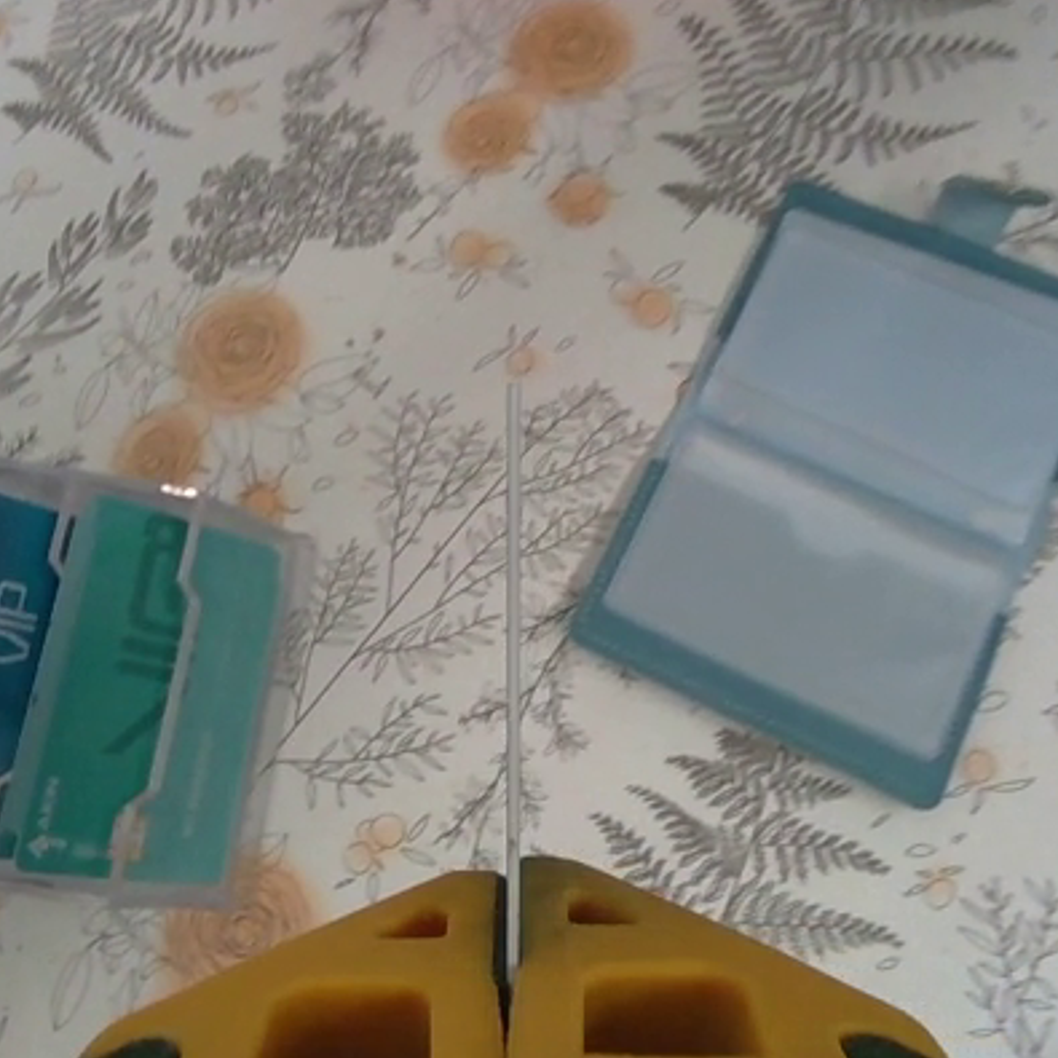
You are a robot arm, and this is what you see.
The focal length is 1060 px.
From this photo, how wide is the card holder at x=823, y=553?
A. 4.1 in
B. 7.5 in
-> A
